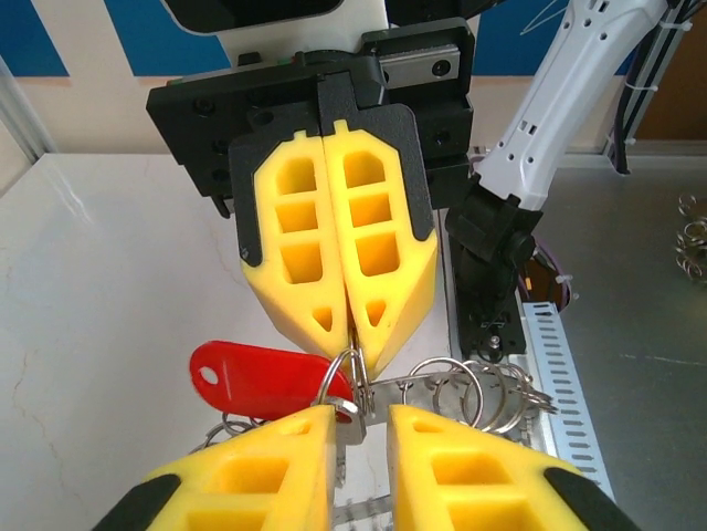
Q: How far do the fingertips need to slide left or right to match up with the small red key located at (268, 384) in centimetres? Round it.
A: Maybe 2 centimeters to the left.
